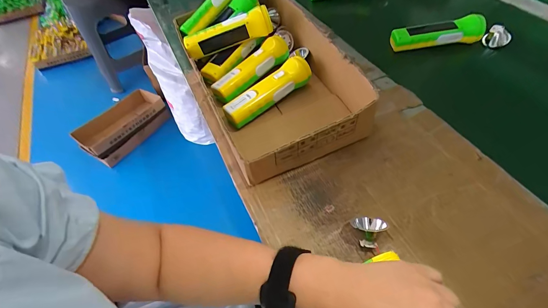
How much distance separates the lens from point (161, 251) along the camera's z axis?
1.021ft

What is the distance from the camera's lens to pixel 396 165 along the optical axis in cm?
41.3

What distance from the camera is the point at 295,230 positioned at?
36.6 centimetres

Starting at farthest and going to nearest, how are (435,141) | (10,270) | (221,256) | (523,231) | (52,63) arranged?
1. (52,63)
2. (435,141)
3. (523,231)
4. (221,256)
5. (10,270)

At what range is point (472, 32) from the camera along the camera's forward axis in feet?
1.79

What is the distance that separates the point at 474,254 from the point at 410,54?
0.43 metres

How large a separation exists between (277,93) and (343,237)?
0.25 m

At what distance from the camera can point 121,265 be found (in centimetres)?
28.2

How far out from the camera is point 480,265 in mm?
325

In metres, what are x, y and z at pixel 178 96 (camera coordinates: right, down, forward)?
(-0.423, -0.252, 1.247)

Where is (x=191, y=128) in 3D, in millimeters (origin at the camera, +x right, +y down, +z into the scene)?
(-377, -116, 1295)

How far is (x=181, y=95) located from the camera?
4.062ft

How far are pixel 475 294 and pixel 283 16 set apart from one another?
20.87 inches

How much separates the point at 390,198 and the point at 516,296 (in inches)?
6.26

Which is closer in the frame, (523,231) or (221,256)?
(221,256)

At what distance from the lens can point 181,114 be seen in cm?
128.4

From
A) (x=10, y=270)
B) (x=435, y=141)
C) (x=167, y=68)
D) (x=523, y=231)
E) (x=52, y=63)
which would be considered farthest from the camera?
(x=52, y=63)

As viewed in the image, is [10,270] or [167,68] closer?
[10,270]

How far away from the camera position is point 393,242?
1.137 feet

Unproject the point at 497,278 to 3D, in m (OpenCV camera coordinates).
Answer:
(0.249, 0.139, 0.315)

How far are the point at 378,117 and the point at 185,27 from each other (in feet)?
1.38

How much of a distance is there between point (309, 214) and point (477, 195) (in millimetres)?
220

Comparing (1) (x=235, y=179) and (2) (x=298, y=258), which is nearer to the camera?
(2) (x=298, y=258)
